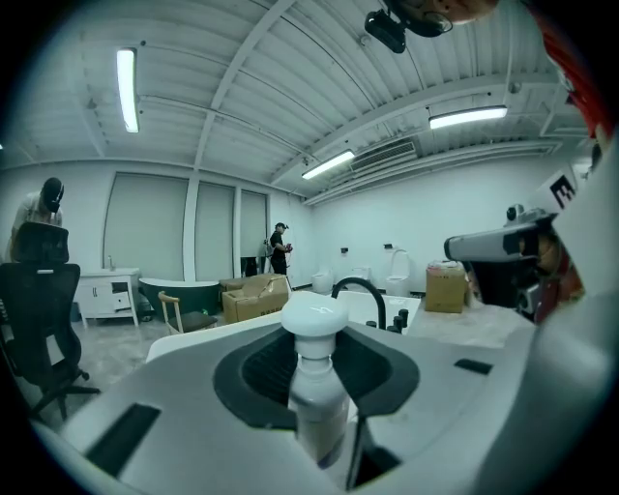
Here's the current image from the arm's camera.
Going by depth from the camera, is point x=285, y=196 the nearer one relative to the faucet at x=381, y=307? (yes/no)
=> no
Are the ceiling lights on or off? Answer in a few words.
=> They are on
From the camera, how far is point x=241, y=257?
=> approx. 3.07 m
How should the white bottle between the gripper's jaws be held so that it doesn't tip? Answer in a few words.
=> Firmly around its body, upright
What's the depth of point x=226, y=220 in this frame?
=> approx. 2.89 m
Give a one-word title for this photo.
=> Showroom
